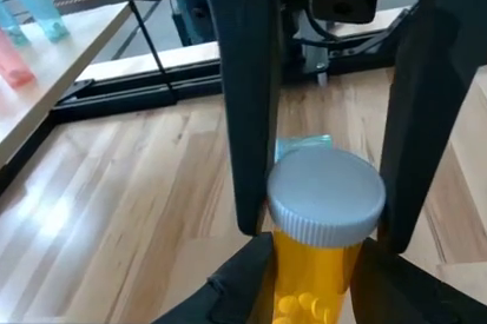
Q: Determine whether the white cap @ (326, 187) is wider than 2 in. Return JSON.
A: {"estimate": false}
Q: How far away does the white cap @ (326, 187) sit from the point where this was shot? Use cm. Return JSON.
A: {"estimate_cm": 8.7}
